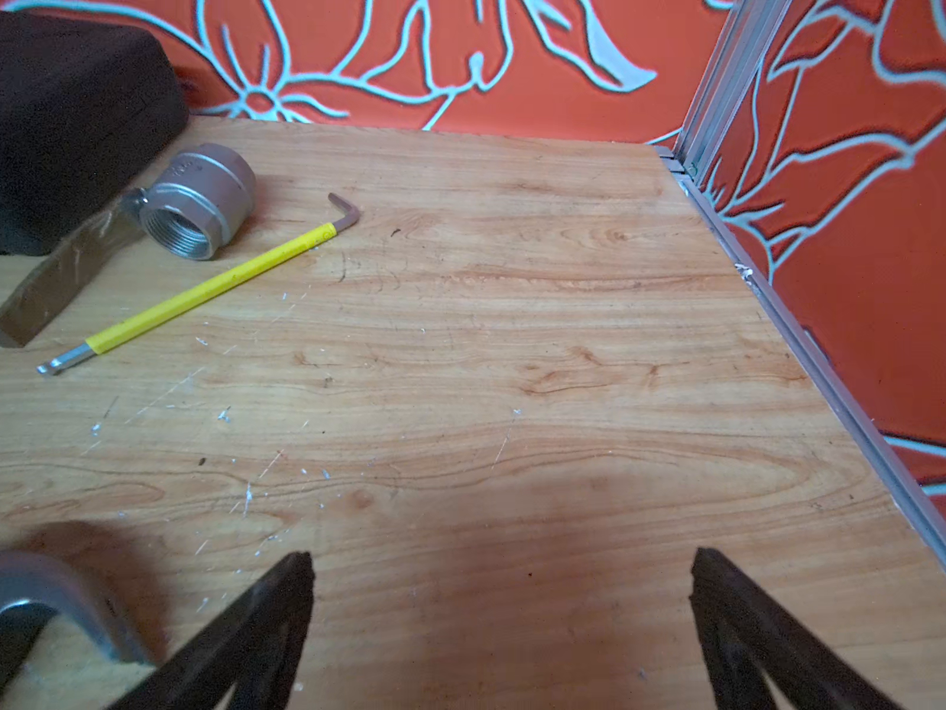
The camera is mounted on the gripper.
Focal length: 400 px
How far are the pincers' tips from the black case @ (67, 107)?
353 mm
